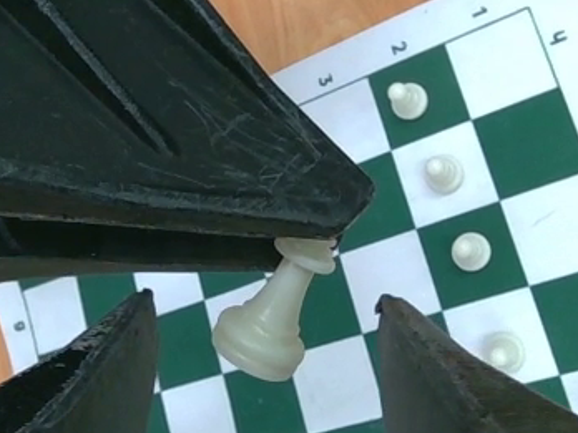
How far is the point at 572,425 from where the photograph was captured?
8.4 centimetres

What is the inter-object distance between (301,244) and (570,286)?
186 mm

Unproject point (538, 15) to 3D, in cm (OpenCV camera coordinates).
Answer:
(10.4, -8.4, 30.3)

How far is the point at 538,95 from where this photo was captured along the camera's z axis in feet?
0.983

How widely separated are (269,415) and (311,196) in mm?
230

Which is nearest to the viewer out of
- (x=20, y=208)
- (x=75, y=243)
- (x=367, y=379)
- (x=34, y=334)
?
(x=20, y=208)

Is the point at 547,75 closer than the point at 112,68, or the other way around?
the point at 112,68

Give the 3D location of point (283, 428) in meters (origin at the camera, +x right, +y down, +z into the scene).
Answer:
(-0.003, 0.098, 0.330)

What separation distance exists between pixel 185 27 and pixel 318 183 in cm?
3.8

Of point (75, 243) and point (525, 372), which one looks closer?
point (75, 243)

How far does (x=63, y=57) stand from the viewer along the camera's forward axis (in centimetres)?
12.4

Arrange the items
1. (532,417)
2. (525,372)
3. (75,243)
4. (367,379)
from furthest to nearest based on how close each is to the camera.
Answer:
(367,379) → (525,372) → (75,243) → (532,417)

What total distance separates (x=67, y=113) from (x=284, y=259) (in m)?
0.050

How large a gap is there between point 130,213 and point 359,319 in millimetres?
214

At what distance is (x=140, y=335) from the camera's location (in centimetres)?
12.3

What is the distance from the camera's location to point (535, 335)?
0.290 m

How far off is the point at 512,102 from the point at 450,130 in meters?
0.028

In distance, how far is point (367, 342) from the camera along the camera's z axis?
0.318 meters

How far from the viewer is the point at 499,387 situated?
0.097 metres

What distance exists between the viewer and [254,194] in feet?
0.402

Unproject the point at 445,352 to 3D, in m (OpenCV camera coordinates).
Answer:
(0.024, 0.021, 0.111)

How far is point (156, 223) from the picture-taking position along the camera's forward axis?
0.399 ft

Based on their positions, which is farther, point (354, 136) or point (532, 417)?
point (354, 136)
